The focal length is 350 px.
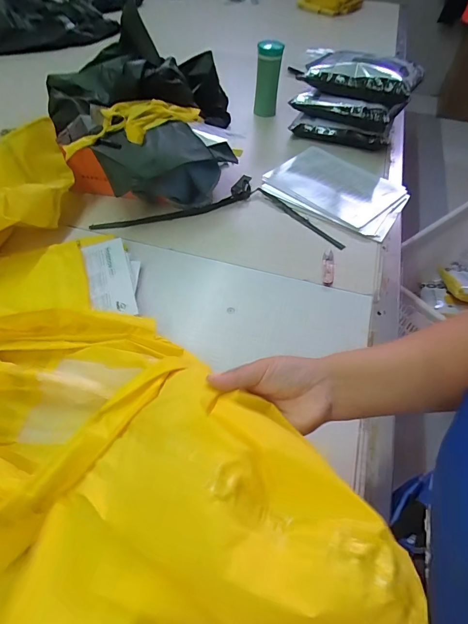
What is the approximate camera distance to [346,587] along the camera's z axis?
7.74 inches

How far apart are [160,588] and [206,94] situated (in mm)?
1100

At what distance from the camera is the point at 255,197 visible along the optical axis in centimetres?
86.8

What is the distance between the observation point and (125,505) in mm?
263

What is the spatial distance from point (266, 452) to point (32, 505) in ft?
0.765

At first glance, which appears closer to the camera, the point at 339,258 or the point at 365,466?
the point at 365,466

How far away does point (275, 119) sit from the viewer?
42.97 inches

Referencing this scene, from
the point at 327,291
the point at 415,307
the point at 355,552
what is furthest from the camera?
the point at 415,307

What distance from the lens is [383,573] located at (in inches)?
7.99

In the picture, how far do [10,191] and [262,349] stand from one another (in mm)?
549

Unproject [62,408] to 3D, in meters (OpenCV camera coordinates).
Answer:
(-0.231, 0.130, 0.471)

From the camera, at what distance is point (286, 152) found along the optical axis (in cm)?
111.8

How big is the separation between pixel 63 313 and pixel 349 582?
0.503 meters

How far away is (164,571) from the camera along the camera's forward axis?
23.1 cm

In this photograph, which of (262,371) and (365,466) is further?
(365,466)

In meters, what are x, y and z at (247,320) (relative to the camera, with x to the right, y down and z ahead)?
(0.026, 0.017, 0.655)

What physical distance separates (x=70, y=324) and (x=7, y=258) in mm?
269

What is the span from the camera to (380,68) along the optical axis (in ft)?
3.141

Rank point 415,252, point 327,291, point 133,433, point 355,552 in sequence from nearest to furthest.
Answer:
point 355,552 < point 133,433 < point 327,291 < point 415,252

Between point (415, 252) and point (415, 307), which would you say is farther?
point (415, 252)

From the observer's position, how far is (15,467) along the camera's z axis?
422 millimetres

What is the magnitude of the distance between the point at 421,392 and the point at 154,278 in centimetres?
51.0

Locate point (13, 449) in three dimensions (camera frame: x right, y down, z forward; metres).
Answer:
(-0.289, 0.181, 0.460)
